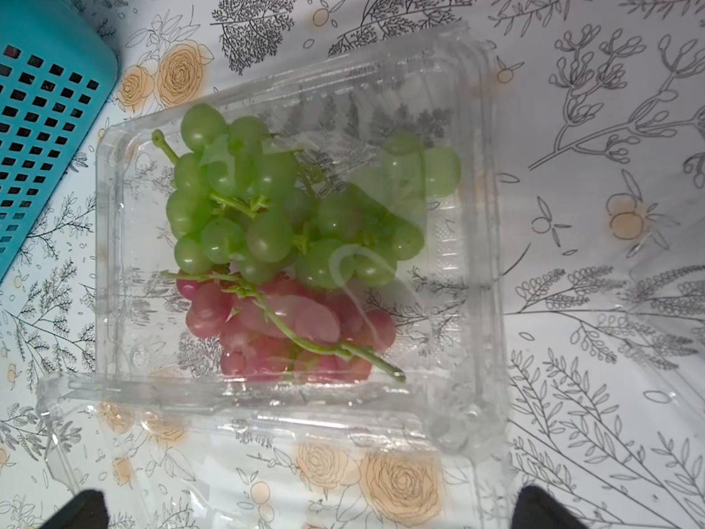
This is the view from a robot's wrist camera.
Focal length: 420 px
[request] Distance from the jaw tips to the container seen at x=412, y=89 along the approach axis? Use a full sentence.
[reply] In the pointing direction, the distance still to close between the jaws and the container seen at x=412, y=89 is 0.155 m.
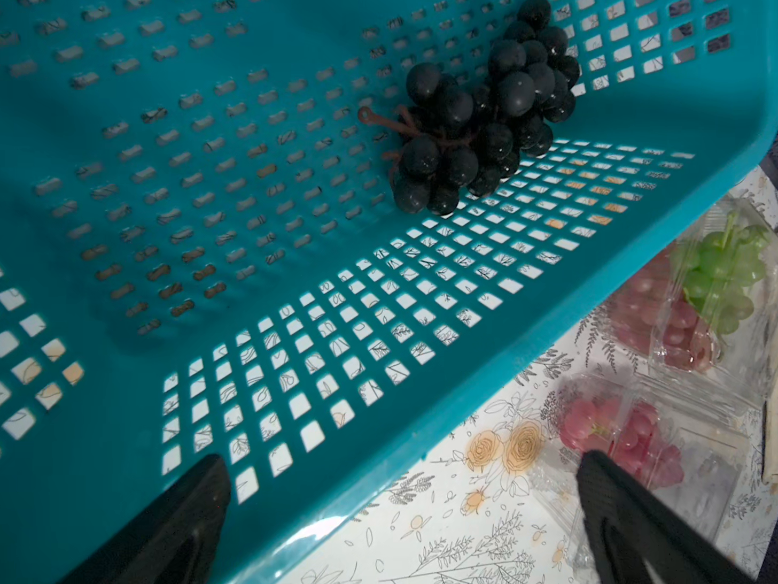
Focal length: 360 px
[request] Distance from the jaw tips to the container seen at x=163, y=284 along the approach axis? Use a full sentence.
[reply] In the pointing direction, the distance still to close between the jaws and the container seen at x=163, y=284 is 0.077 m.
